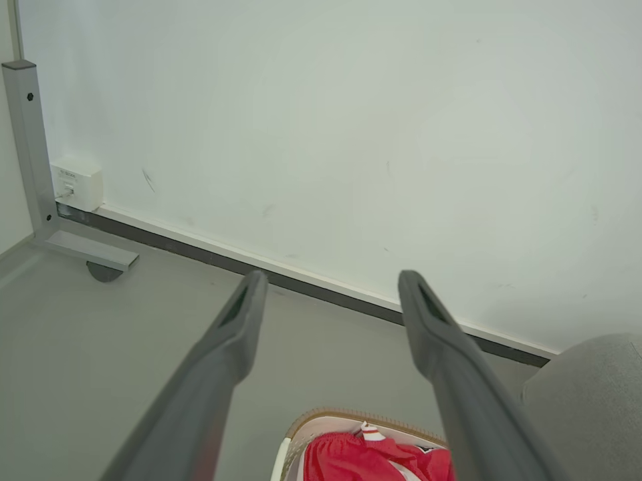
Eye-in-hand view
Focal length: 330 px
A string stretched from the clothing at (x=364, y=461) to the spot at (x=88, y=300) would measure 58.6cm.
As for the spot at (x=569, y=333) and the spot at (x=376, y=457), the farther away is the spot at (x=569, y=333).
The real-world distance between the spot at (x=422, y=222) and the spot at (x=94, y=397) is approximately 67.2cm.
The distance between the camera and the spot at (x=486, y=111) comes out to 57.3cm.
